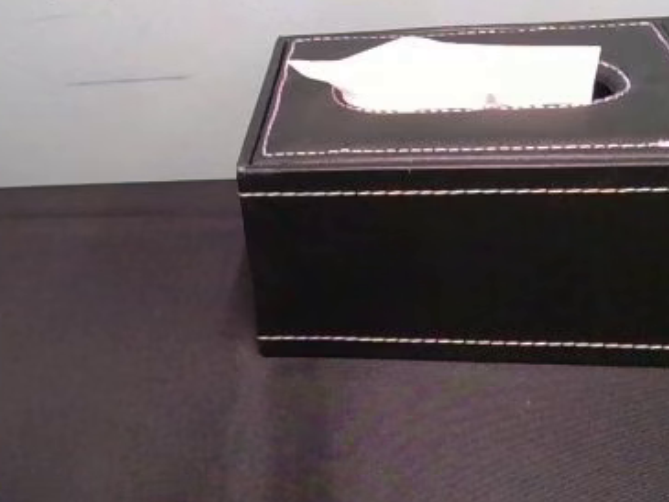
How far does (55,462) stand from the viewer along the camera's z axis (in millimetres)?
275

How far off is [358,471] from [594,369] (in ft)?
0.36

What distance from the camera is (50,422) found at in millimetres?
291

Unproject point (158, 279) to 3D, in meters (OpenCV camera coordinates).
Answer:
(-0.091, 0.015, 0.366)

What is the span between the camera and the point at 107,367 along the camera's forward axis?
0.32 meters

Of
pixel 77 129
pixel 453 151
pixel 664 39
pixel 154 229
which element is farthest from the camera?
pixel 77 129

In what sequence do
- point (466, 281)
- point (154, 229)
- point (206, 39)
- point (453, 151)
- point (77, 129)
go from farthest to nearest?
point (77, 129)
point (206, 39)
point (154, 229)
point (466, 281)
point (453, 151)

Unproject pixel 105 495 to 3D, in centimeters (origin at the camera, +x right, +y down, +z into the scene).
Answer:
(-8.8, 9.4, 26.2)

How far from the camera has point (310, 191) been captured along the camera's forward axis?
26.4 centimetres

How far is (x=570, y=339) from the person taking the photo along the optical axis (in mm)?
301

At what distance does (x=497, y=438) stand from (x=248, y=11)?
47.6cm

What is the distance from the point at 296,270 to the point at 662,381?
153 mm

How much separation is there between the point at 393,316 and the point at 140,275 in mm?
144

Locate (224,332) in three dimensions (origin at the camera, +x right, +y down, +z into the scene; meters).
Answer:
(-0.052, 0.038, 0.333)

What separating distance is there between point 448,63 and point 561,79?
43 mm

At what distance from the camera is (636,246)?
27.0 centimetres

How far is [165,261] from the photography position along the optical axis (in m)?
0.38

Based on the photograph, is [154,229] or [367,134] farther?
[154,229]

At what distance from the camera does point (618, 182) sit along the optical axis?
256mm

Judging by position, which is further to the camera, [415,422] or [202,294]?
[202,294]

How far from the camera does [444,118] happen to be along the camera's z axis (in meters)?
0.28

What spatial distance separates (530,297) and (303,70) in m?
0.13

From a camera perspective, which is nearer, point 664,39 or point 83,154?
point 664,39
